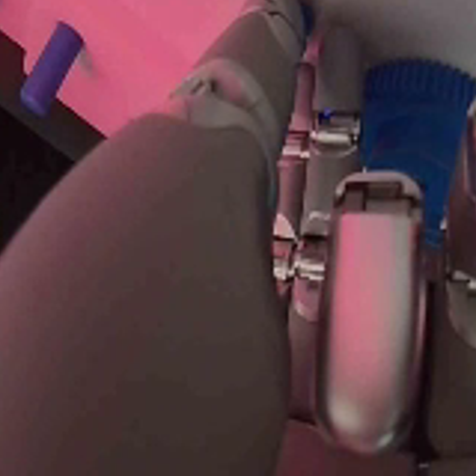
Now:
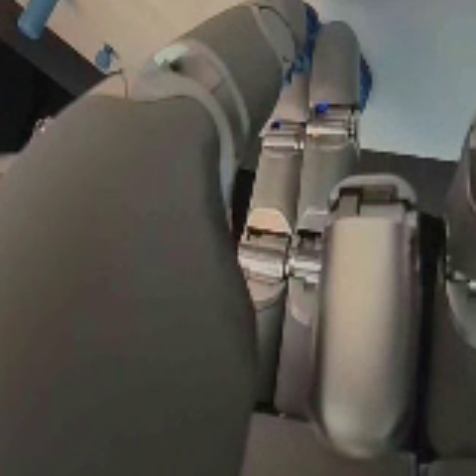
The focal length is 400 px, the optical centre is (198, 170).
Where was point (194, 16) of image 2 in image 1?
hidden
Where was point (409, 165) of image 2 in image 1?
out of view
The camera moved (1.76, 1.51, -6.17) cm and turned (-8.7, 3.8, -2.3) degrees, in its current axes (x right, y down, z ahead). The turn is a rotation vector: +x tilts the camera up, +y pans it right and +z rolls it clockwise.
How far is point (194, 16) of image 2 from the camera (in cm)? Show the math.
Match in image 1: hidden, so can't triangulate
Estimated depth ≈ 22.3 cm
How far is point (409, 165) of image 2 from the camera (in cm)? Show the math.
Match in image 1: out of view, so can't triangulate
Estimated depth ≈ 23.4 cm
